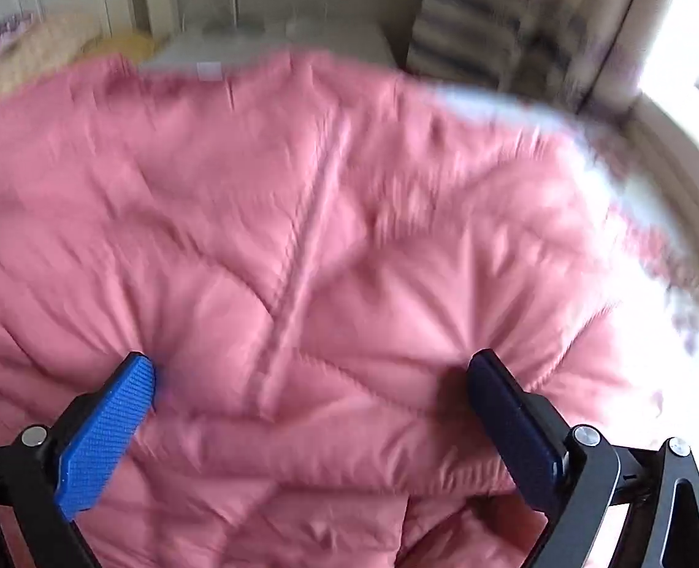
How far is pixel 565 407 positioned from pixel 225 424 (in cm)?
11.0

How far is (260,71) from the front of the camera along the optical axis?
0.808 feet

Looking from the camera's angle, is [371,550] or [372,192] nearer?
[371,550]

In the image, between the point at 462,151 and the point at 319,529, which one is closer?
the point at 319,529

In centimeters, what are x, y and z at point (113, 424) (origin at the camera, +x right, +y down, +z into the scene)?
(-6.0, 3.8, 8.0)

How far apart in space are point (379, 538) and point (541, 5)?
1.961 feet

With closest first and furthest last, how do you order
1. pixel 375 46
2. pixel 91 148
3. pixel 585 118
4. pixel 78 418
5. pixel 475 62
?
pixel 78 418, pixel 91 148, pixel 585 118, pixel 475 62, pixel 375 46

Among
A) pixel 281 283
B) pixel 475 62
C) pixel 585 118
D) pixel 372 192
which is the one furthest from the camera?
pixel 475 62

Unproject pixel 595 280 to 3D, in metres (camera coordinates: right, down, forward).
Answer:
(0.105, 0.001, 0.136)

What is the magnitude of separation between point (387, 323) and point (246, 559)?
0.293ft

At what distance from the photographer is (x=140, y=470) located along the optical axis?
10.2 cm

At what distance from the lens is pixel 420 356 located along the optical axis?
0.116 meters

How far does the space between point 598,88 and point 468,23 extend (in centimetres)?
35.7

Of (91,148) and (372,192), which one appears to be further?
(91,148)

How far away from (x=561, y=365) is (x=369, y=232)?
0.088 meters

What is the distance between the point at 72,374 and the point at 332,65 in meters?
0.259

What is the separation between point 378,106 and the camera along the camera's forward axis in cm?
22.4

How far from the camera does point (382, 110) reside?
0.732 ft

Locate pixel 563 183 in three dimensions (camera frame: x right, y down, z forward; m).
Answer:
(0.114, -0.050, 0.172)

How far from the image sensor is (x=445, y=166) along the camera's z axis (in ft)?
0.549

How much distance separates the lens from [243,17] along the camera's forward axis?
75.4 cm

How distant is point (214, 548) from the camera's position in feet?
0.301

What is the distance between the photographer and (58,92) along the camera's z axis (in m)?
0.225
